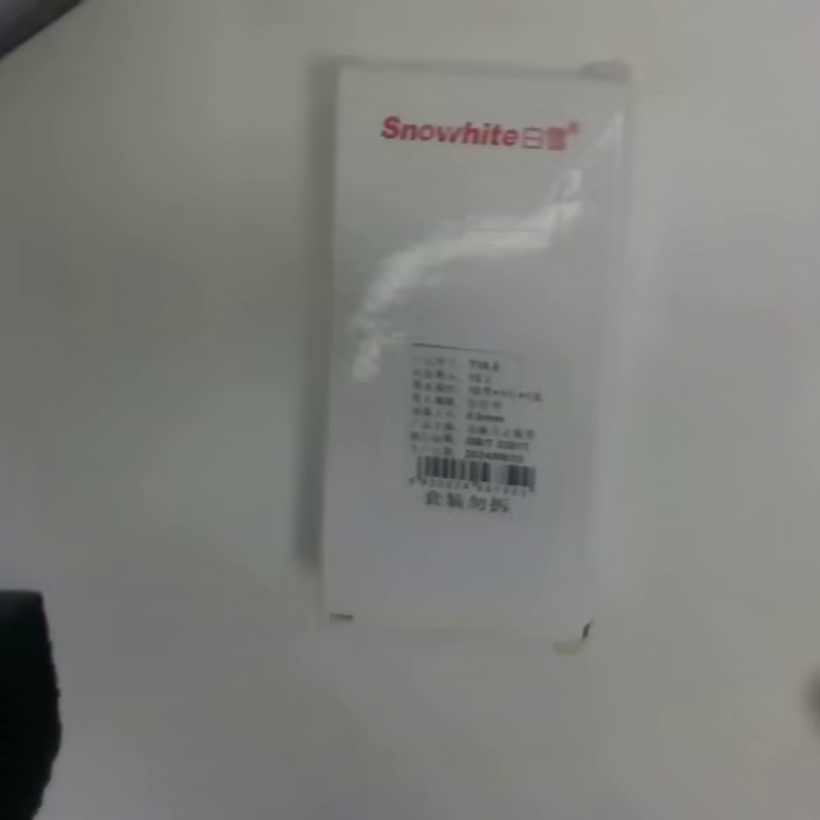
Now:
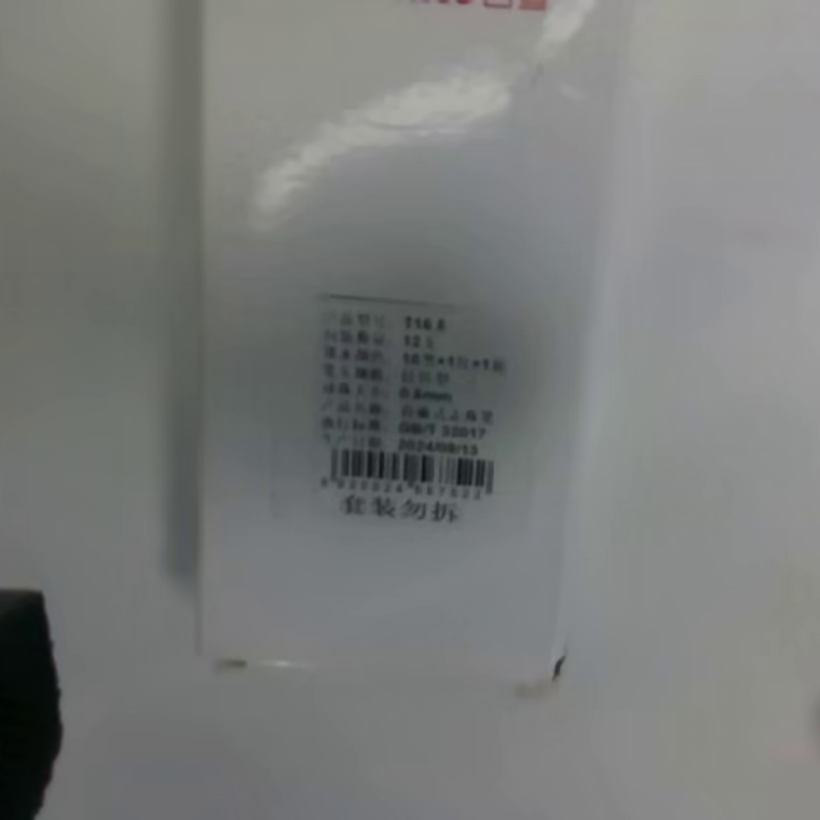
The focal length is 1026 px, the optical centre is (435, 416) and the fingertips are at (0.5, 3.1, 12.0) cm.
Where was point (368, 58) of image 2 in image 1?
[448, 182]
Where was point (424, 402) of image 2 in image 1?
[484, 422]
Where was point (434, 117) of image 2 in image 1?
[493, 221]
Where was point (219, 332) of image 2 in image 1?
[340, 368]
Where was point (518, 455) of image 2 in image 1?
[553, 464]
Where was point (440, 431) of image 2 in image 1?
[495, 444]
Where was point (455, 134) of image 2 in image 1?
[508, 232]
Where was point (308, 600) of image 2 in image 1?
[398, 569]
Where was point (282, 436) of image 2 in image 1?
[382, 445]
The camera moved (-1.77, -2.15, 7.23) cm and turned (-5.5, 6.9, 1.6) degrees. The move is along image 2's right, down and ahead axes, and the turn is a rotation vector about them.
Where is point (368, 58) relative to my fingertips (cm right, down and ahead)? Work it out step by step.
Match in image 1: (448, 182)
Lens distortion: small
Without the rotation = (448, 182) rotated by (5.5, -6.9, -1.6) degrees = (314, 75)
Shift in x = 314 - 368 = -54 px
Pixels from centre = 314 - 435 = -121 px
Depth = (focal length × move right - pixels from centre × move ahead) / shift = (1026 × (-1.77) - (-121) × 7.23) / (-54) = (-1816.02 - (-874.83)) / (-54) = -941.19 / (-54) = 17.4 cm
Right of the camera = (x - centre x) × depth / focal length = (368 - 435) × 17.4 / 1026 = -1.1 cm
Down from the camera = (y - centre y) × depth / focal length = (58 - 416) × 17.4 / 1026 = -6.1 cm
From the fingertips = (right, down, depth) - fingertips = (-1.1, -6.1, 17.4) - (0.5, 3.1, 12.0) = (-1.6, -9.2, 5.4) cm
Would the fingertips close on that exact spot? no
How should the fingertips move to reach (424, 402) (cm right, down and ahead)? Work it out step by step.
Match in image 1: (484, 422)
Lens distortion: small
Without the rotation = (484, 422) rotated by (5.5, -6.9, -1.6) degrees = (359, 323)
Shift in y = 323 - 402 = -79 px
Pixels from centre = 323 - 416 = -93 px
Depth = (focal length × move down - pixels from centre × move ahead) / shift = (1026 × (-2.15) - (-93) × 7.23) / (-79) = (-2205.9 - (-672.39)) / (-79) = -1533.51 / (-79) = 19.4 cm
Right of the camera = (x - centre x) × depth / focal length = (424 - 435) × 19.4 / 1026 = -0.2 cm
Down from the camera = (y - centre y) × depth / focal length = (402 - 416) × 19.4 / 1026 = -0.3 cm
From the fingertips = (right, down, depth) - fingertips = (-0.2, -0.3, 19.4) - (0.5, 3.1, 12.0) = (-0.7, -3.4, 7.4) cm
Would the fingertips close on that exact spot? no
